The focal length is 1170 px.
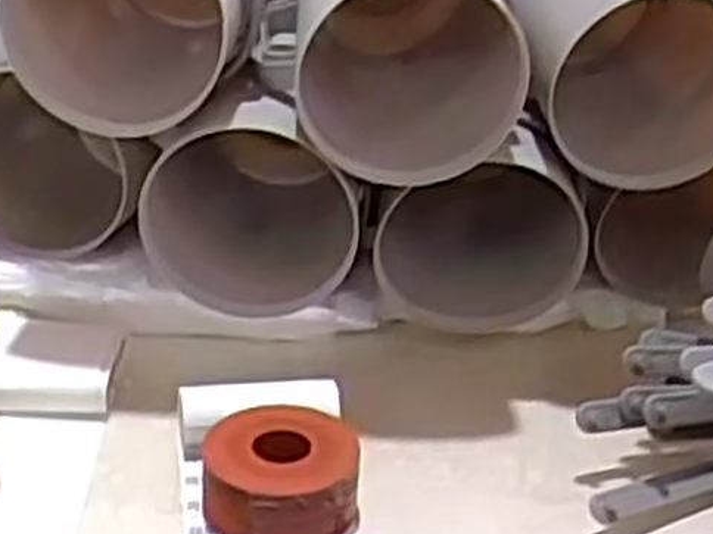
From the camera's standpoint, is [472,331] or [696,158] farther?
[472,331]

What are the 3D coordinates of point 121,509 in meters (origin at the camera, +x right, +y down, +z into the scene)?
(-0.151, 0.156, 0.755)

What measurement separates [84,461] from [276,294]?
20.4cm

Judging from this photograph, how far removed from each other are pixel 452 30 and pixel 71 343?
0.405m

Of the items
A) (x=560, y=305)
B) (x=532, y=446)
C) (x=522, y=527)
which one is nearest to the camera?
(x=522, y=527)

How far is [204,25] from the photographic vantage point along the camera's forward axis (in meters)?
1.058

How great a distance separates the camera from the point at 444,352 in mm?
965

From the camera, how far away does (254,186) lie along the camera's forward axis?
1.071 m

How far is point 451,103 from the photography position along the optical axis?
2.950 feet

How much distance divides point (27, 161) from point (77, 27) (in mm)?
225

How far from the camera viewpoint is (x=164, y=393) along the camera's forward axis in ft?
3.326

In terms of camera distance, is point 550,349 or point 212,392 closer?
point 212,392

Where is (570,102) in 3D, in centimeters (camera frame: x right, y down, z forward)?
(17.9, -13.7, 96.9)

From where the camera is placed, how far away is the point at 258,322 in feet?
3.053

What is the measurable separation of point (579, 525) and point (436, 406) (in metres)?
0.203

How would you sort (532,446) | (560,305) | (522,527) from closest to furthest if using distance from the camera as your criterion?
(522,527) < (532,446) < (560,305)

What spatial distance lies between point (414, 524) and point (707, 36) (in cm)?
49.3

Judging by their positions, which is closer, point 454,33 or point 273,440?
point 273,440

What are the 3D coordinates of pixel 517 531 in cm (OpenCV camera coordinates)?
(10.4, 17.1, 75.5)

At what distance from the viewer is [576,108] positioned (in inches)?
38.18

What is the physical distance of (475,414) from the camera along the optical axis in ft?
3.099

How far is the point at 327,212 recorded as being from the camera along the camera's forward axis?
1.063 metres

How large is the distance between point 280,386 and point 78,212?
0.455m
